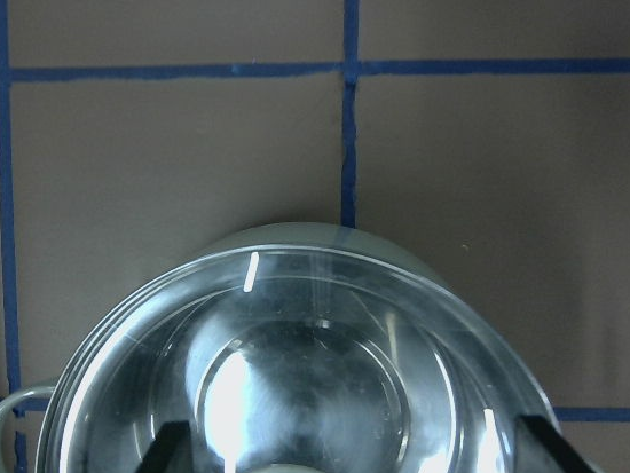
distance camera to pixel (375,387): 33.9 cm
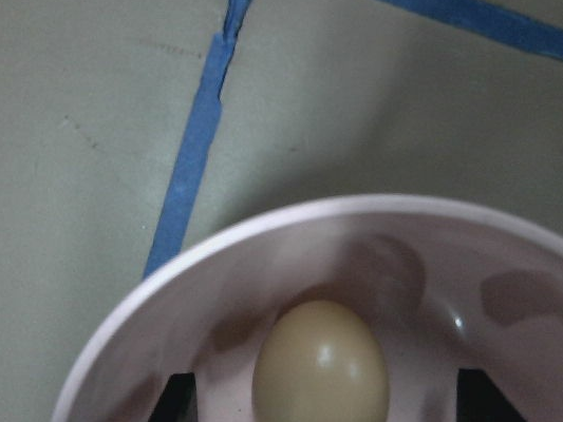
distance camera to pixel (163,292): 10.1 cm
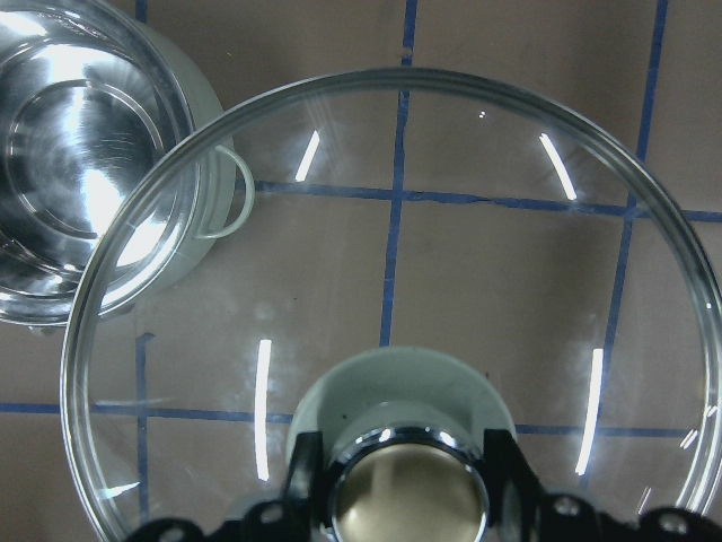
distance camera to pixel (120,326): 49.4 cm
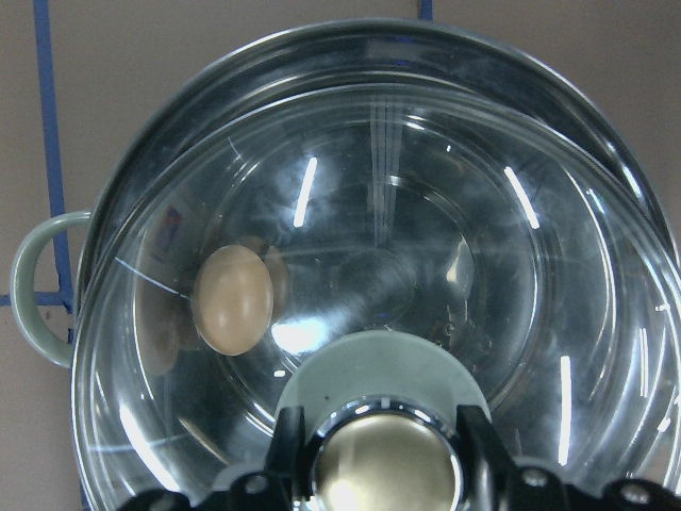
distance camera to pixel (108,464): 20.1 cm
